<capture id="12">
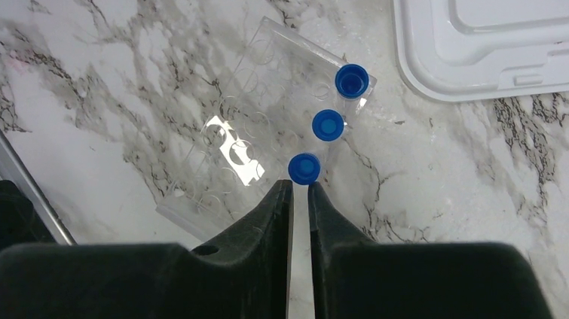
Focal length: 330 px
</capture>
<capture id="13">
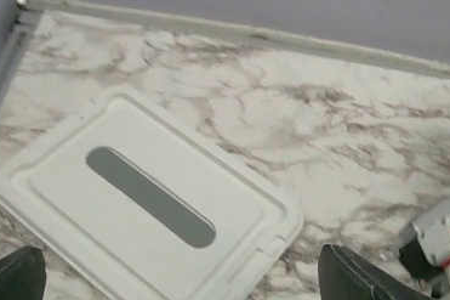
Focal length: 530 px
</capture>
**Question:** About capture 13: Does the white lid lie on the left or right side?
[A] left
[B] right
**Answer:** A

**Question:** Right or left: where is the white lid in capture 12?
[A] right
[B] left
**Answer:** A

